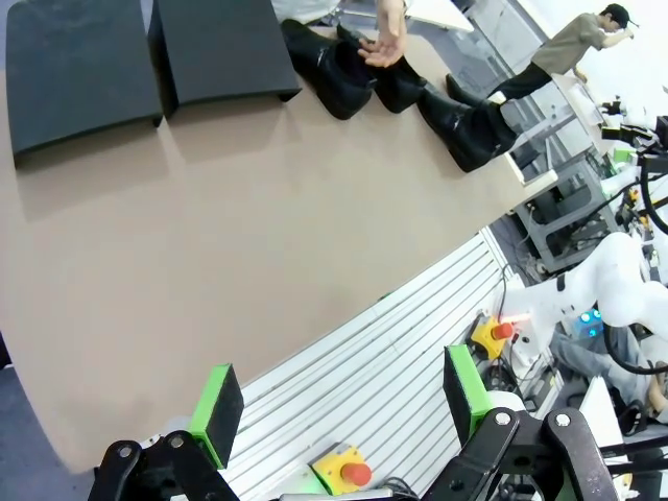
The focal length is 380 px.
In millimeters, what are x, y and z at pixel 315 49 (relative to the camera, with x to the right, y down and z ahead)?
(-41, -407, 667)

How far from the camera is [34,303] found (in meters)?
0.343

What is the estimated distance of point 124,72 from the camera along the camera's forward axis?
410mm

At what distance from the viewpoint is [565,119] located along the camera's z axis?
7.194ft

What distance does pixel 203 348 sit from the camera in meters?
0.439

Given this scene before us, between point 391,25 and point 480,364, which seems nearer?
point 391,25

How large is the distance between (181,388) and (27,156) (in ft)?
1.241

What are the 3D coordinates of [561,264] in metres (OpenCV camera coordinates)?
(1.687, 0.058, 2.510)

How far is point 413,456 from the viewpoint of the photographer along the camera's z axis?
69.4 centimetres

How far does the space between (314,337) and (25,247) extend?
41.1 centimetres

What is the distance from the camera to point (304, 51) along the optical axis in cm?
68.0

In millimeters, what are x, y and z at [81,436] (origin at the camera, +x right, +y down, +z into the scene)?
(-289, 204, 325)

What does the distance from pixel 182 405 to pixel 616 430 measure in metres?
1.358

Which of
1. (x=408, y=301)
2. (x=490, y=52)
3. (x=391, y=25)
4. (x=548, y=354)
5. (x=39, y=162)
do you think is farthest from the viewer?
(x=490, y=52)

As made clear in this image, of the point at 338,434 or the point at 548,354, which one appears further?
the point at 548,354

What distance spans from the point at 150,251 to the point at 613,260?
0.863m

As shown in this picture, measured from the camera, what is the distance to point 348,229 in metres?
0.620

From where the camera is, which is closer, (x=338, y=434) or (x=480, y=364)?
(x=338, y=434)

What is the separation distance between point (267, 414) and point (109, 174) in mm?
445

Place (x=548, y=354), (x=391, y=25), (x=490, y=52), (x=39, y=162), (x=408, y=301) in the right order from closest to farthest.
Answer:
(x=39, y=162) → (x=391, y=25) → (x=408, y=301) → (x=548, y=354) → (x=490, y=52)

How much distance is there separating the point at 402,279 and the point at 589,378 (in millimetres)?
2350

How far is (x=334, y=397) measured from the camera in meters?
0.657

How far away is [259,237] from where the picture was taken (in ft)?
1.743
